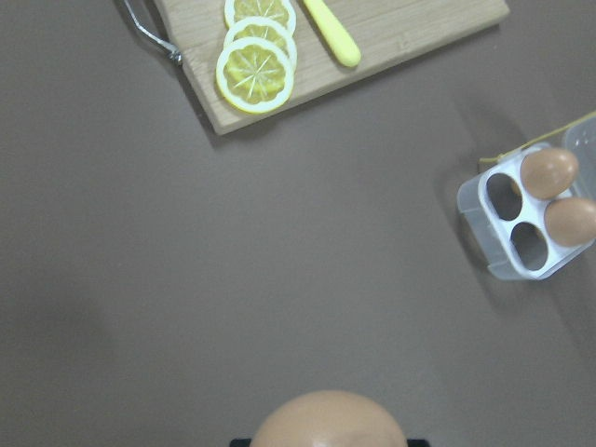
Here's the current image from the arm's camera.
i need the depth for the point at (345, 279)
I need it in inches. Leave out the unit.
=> 13.5
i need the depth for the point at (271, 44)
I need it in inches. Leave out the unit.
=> 12.9
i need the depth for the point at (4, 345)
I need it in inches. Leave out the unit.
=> 10.4
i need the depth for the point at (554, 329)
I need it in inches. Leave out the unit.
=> 15.6
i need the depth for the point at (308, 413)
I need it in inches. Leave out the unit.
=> 5.9
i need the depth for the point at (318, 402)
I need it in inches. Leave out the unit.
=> 6.0
